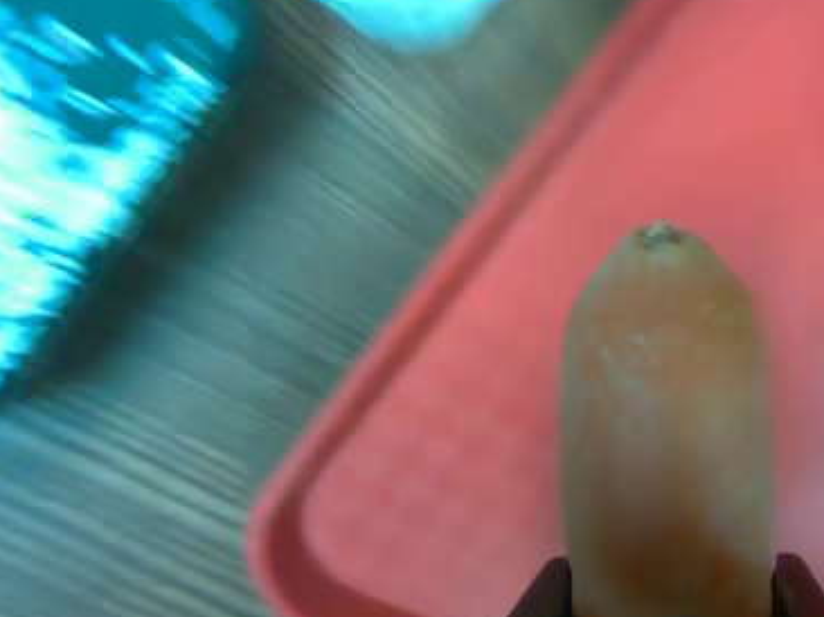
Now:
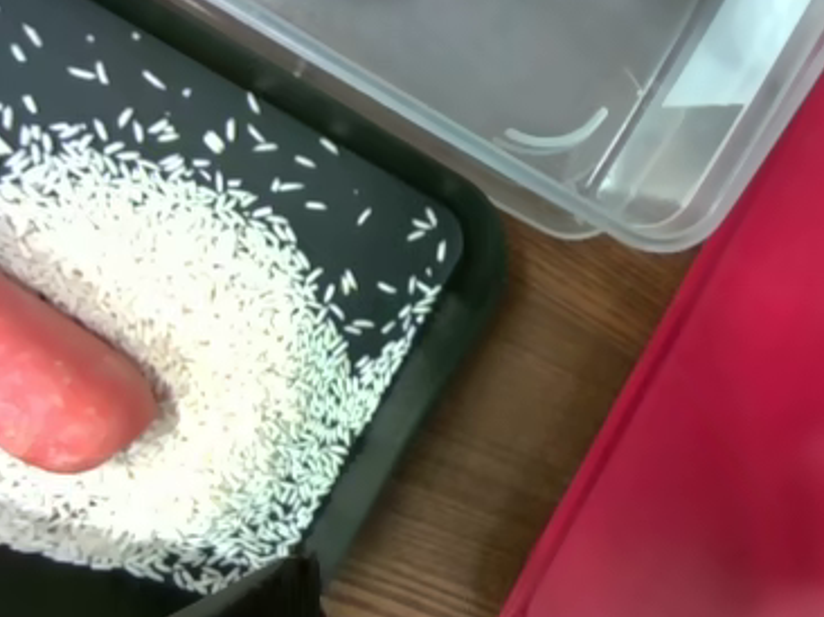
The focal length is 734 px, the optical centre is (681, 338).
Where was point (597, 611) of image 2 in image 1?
[400, 512]
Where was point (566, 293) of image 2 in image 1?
[391, 117]
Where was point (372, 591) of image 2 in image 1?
[110, 442]
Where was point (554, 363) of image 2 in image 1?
[368, 205]
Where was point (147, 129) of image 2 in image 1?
out of view
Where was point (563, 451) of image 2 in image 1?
[373, 317]
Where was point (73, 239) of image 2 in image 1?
out of view
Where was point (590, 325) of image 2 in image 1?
[421, 164]
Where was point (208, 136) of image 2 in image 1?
out of view
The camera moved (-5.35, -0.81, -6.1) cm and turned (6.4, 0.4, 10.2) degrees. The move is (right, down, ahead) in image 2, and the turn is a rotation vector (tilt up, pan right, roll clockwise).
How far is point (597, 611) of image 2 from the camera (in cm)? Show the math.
Match in image 1: (400, 512)
Lens distortion: small
Without the rotation = (400, 512) rotated by (-6.4, -0.4, -10.2) degrees = (428, 652)
Parallax in x = 428 - 597 = -169 px
Pixels from centre = 428 - 681 = -253 px
Depth = (focal length * move right - pixels from centre * move ahead) / parallax = (734 * (-5.35) - (-253) * (-6.1)) / (-169) = (-3926.9 - 1543.3) / (-169) = -5470.2 / (-169) = 32.4 cm
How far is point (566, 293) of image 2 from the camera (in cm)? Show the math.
Match in image 1: (391, 117)
Lens distortion: small
Without the rotation = (391, 117) rotated by (-6.4, -0.4, -10.2) degrees = (365, 256)
Parallax in x = 365 - 566 = -201 px
Pixels from centre = 365 - 681 = -316 px
Depth = (focal length * move right - pixels from centre * move ahead) / parallax = (734 * (-5.35) - (-316) * (-6.1)) / (-201) = (-3926.9 - 1927.6) / (-201) = -5854.5 / (-201) = 29.1 cm
